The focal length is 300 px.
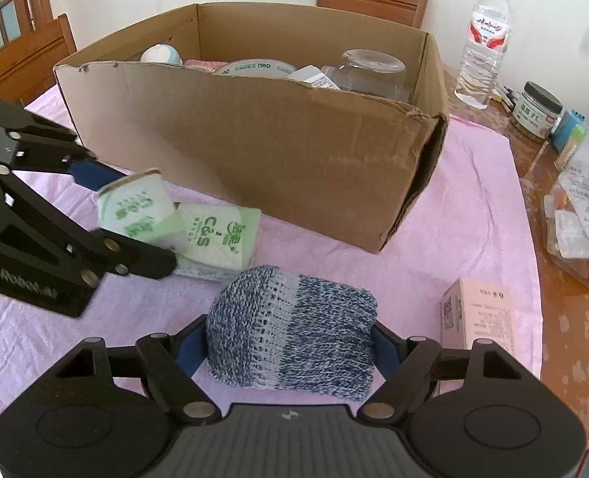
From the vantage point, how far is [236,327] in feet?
0.357

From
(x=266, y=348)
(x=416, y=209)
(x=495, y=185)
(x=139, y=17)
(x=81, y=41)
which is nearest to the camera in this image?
(x=266, y=348)

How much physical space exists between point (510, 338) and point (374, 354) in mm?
87

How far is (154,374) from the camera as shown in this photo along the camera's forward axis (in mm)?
66

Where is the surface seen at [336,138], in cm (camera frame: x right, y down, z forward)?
(2.0, -4.7, 13.4)

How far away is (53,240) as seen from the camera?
0.282ft

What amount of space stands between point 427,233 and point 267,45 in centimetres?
27.5

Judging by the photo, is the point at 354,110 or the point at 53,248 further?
the point at 354,110

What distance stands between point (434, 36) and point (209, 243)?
112.3 cm

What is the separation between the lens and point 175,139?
0.575ft

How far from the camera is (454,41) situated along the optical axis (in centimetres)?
80.3

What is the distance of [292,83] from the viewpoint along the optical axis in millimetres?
119

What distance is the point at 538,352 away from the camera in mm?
149

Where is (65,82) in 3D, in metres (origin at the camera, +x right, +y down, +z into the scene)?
(-0.182, -0.129, 0.167)

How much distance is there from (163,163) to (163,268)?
9.5 cm

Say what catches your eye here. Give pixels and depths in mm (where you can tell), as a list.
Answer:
- pink carton (480, 313): 137 mm
- water bottle (484, 41)
- pink cloth (476, 200): 232 mm
- clear glass jar (372, 74)

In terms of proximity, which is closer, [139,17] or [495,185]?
[495,185]

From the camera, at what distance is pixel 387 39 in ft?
0.827
